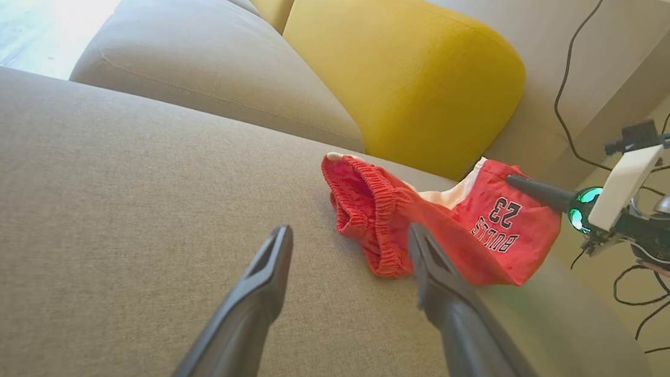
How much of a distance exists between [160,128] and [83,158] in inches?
3.47

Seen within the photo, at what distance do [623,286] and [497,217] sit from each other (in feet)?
2.158

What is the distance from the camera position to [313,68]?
1.157m

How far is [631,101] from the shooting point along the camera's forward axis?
2.187ft

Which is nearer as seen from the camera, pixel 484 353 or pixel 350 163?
pixel 484 353

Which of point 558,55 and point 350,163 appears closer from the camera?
point 350,163

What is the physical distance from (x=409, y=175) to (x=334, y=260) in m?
0.320

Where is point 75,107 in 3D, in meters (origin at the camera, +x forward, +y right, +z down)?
(0.268, -0.228, -0.072)

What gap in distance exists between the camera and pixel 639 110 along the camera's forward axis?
0.698 metres

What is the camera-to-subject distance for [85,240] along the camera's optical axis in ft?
0.552

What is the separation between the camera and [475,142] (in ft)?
2.640

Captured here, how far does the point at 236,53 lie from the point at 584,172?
3.153ft

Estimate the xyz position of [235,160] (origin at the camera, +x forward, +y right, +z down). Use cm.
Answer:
(30.3, -9.8, -2.8)

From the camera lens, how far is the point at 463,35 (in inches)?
26.09

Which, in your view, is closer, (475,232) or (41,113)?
(41,113)

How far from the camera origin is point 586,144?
0.715 meters

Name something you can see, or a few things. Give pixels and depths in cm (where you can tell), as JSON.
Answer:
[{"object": "grey cushion", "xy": [214, 66], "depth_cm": 58.0}, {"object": "yellow cushion", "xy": [409, 73], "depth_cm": 73.1}, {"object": "shorts", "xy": [445, 219]}]

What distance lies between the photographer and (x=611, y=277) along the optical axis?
703 millimetres
